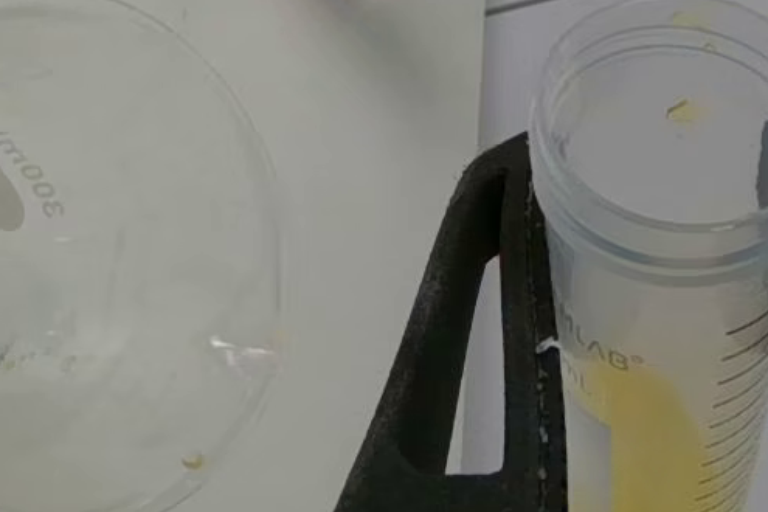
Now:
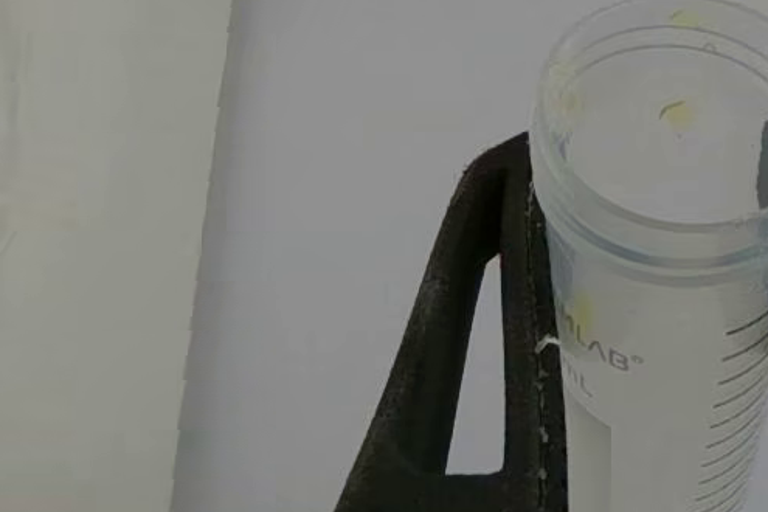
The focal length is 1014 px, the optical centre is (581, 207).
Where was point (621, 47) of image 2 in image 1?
moved
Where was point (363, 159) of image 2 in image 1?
hidden
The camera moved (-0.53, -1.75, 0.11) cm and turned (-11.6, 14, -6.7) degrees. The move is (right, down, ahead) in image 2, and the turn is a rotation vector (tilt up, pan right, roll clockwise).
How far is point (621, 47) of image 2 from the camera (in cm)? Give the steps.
Same point in image 1: it moved, so can't triangulate
Depth by eye ≈ 15.3 cm
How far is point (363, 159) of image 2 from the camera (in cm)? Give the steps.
Same point in image 1: hidden, so can't triangulate
Depth by eye ≈ 40.7 cm
